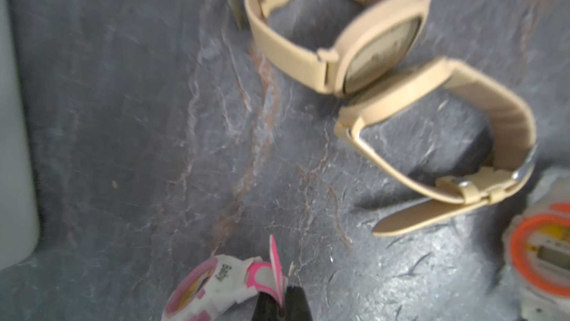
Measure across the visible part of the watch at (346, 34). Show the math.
Actual size ≈ 5.9 cm
Opposite edges: (252, 34), (419, 34)
Apparent size = 419 − 252 = 167 px
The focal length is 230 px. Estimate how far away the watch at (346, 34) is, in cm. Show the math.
Depth = focal length × actual size / apparent size = 230 × 5.9 / 167 = 8.1 cm
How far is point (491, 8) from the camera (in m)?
0.093
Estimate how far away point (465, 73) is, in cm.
7.5
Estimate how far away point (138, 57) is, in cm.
11.6
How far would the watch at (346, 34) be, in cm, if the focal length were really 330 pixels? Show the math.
Depth = focal length × actual size / apparent size = 330 × 5.9 / 167 = 11.7 cm
